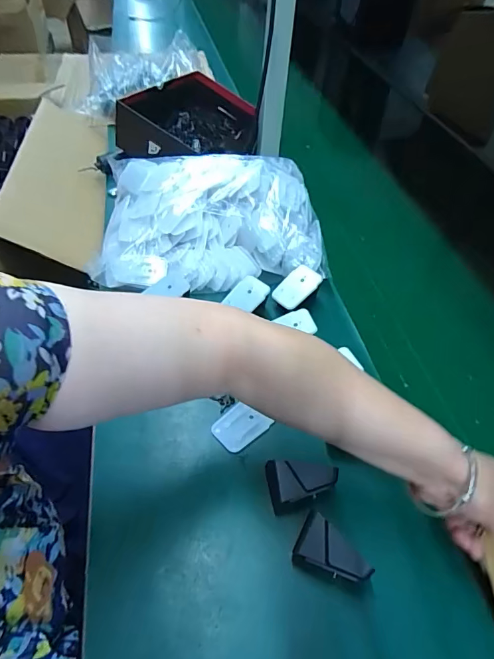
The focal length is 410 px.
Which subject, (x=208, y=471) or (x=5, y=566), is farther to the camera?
(x=208, y=471)

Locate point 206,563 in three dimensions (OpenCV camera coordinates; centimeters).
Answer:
(-3.7, 21.3, 37.5)

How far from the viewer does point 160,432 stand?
0.452 m

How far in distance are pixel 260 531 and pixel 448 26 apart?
1.623m

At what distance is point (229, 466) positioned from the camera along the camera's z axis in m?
0.437

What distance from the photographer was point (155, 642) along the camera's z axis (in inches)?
13.21

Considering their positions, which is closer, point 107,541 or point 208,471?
point 107,541

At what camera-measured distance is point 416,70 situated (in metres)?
1.435

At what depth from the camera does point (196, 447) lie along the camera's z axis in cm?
44.8

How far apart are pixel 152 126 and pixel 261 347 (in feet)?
1.859

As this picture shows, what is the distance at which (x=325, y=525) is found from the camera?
14.33 inches

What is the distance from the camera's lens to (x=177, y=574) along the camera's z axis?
36.7 centimetres

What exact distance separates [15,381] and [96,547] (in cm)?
25.3

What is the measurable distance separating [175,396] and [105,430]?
0.187 meters

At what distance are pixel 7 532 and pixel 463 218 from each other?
1204mm

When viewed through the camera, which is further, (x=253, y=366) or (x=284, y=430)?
(x=284, y=430)

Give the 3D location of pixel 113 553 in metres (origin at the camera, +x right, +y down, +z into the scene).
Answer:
(-0.123, 0.205, 0.377)

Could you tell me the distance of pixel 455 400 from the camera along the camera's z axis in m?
0.529

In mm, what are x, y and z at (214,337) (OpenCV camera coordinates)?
(-24, 6, 302)

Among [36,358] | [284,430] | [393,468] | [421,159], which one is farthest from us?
[421,159]

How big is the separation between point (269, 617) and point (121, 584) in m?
0.132

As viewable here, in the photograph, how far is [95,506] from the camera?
40.1 cm

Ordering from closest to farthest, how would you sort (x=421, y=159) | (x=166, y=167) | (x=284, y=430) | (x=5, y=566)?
(x=5, y=566)
(x=284, y=430)
(x=166, y=167)
(x=421, y=159)
